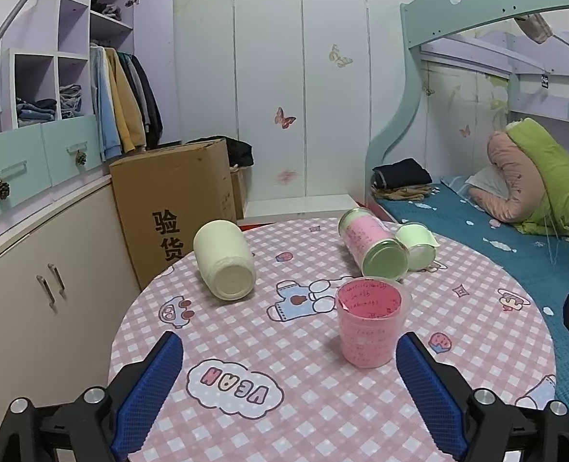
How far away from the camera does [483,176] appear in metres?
1.404

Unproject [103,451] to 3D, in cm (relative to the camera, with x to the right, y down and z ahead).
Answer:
(-4.2, 4.9, 4.4)

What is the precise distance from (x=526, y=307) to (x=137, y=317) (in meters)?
0.520

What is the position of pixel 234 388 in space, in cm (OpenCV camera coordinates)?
(-4.7, 14.3, 24.3)

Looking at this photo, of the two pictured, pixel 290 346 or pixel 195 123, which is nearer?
pixel 290 346

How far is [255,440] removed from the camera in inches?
7.51

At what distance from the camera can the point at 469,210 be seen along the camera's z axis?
139.0 cm

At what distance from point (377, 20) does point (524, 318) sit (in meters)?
1.816

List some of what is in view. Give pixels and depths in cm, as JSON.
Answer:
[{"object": "pink jar", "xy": [373, 243], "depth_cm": 35.9}, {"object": "round table", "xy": [289, 451], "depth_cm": 18.0}, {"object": "green cup", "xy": [417, 246], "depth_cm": 38.4}, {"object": "pink cup", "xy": [371, 322], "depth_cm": 22.6}, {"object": "cream jar", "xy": [225, 266], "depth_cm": 34.4}]

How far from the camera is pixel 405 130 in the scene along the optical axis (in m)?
1.663

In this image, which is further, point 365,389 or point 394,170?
point 394,170

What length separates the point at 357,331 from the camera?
0.772ft

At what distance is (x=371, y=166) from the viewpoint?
1.750 metres

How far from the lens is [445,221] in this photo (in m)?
1.275

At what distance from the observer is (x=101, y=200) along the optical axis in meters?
0.995

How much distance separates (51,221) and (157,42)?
48.82 inches

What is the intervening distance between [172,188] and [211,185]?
0.500 ft

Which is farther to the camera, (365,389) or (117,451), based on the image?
(365,389)
